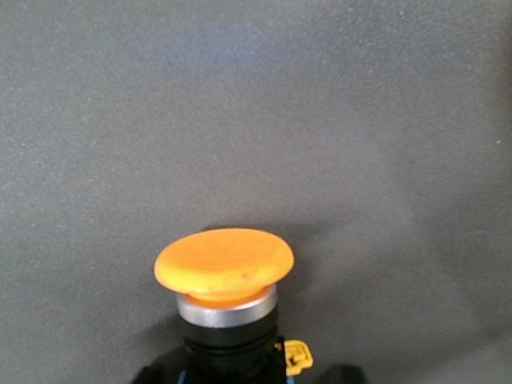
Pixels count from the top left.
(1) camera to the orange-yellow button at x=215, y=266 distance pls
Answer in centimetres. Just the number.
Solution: 11.4
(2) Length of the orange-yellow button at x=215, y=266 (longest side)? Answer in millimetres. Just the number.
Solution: 39
